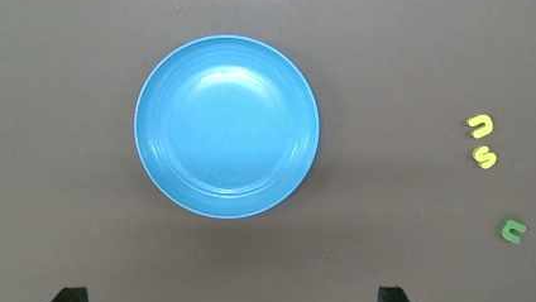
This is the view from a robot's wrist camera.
Do you know how wide the blue plate is, in mm?

197

